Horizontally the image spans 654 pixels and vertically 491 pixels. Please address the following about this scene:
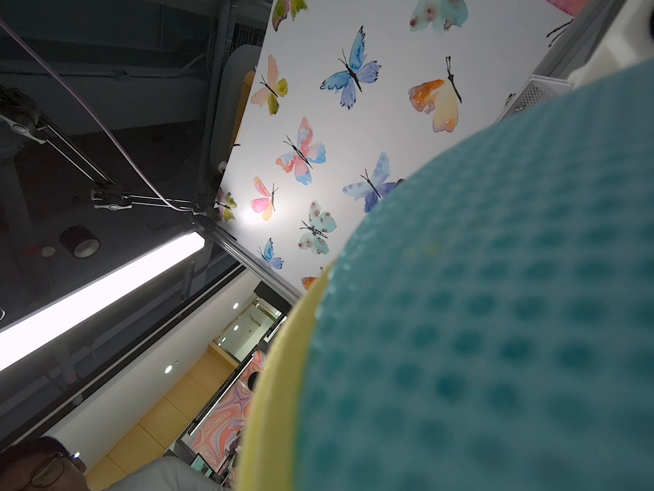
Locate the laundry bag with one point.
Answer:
(525,296)

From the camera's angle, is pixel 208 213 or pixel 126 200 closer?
pixel 126 200

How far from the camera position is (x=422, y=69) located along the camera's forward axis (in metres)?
0.529

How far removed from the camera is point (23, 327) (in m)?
0.500

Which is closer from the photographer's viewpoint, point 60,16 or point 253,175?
point 253,175

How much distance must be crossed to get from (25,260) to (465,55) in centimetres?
282.0

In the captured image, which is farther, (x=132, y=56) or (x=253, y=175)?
(x=132, y=56)

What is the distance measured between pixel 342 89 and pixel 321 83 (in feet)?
0.179

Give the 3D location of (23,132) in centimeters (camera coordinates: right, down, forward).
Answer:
(-53.8, -18.5, 48.0)

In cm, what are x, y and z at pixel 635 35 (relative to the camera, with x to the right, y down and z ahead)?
(11.4, -7.2, 10.1)

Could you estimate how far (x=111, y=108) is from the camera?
1.741 metres

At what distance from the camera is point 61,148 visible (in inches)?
21.85

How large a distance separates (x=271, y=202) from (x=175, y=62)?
2.070 meters

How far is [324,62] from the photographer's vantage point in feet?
1.987

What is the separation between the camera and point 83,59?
171.1 centimetres

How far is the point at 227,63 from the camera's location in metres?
2.127

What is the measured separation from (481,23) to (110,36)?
2.437m

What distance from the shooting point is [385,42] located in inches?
21.22
